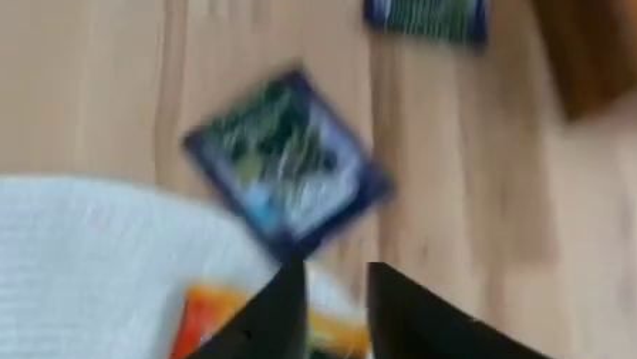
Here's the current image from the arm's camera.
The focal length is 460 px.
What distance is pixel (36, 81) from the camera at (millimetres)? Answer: 198 millimeters.
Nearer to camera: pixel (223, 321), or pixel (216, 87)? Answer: Pixel (223, 321).
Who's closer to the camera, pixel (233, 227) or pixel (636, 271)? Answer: Pixel (233, 227).
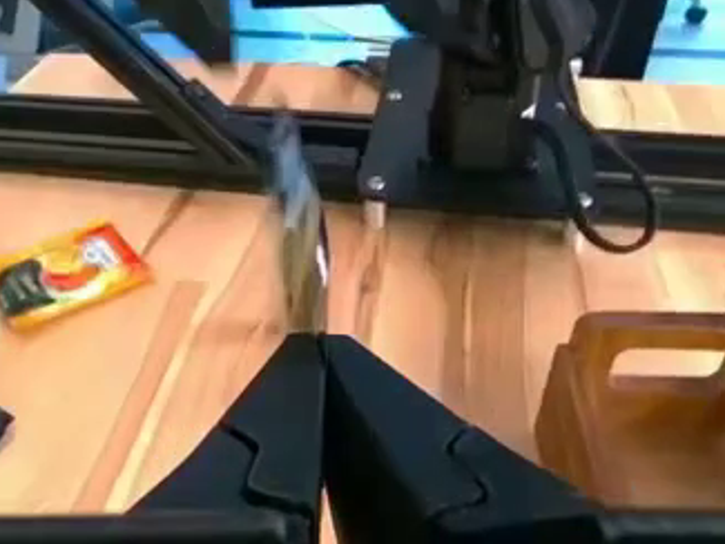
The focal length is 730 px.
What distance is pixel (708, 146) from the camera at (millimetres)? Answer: 443 millimeters.
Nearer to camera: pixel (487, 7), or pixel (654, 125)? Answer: Pixel (487, 7).
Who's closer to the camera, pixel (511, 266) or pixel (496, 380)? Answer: Pixel (496, 380).
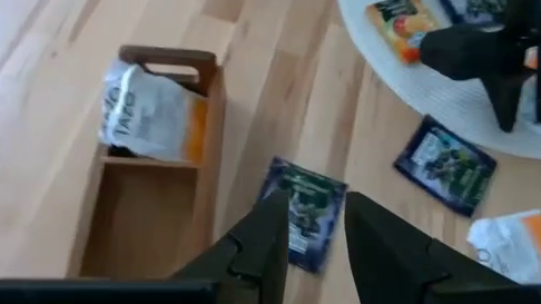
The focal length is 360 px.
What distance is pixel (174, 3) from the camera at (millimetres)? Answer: 367 millimeters.
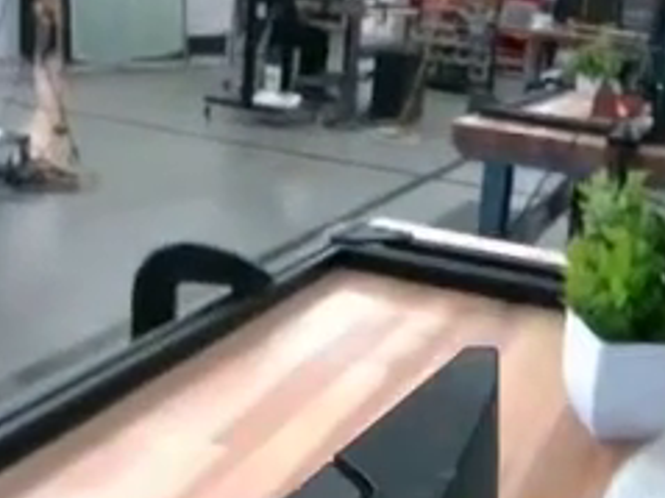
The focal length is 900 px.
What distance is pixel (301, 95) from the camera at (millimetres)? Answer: 5555 millimeters.
